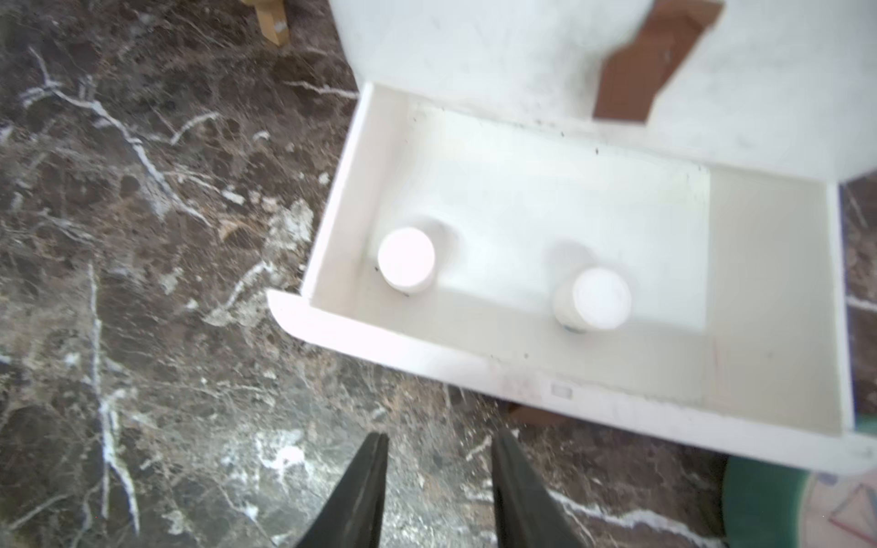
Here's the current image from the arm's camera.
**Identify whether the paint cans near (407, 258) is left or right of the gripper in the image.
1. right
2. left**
2. left

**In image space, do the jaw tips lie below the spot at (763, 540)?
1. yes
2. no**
2. no

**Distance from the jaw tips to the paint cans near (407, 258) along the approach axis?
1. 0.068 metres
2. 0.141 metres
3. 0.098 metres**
3. 0.098 metres

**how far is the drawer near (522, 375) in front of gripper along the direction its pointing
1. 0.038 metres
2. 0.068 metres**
1. 0.038 metres

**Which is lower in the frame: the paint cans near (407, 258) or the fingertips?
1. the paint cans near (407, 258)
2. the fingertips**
2. the fingertips

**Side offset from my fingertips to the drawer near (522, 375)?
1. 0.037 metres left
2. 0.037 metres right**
2. 0.037 metres right

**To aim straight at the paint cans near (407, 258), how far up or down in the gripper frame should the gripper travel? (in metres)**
0.017 metres up

